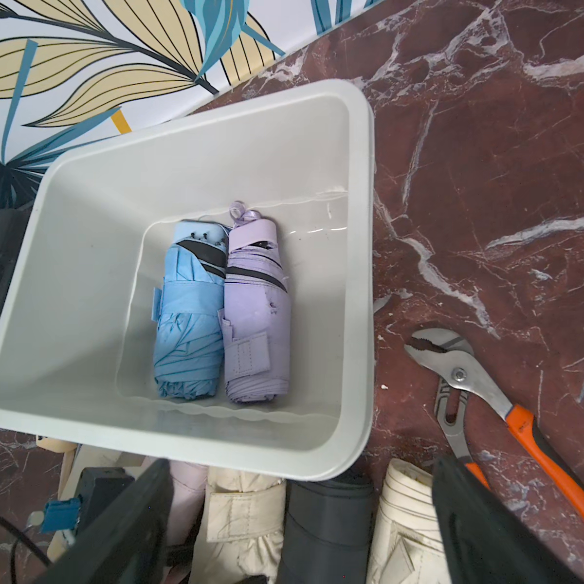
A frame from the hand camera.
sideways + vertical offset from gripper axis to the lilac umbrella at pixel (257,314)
left: 0.044 m / down: 0.063 m
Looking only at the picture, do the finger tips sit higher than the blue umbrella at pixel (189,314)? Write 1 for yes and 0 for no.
0
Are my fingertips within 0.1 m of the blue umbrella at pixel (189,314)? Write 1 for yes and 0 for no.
0
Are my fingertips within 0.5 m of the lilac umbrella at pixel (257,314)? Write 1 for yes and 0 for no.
1
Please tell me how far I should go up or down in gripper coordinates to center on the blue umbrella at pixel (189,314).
down: 0.074 m
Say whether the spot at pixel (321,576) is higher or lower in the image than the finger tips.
lower
